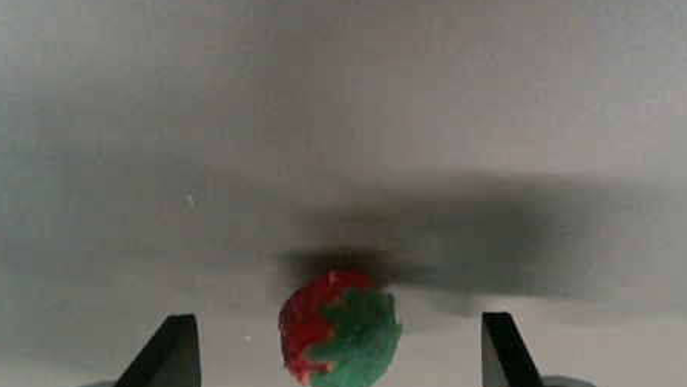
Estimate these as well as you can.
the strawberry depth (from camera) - 15 centimeters
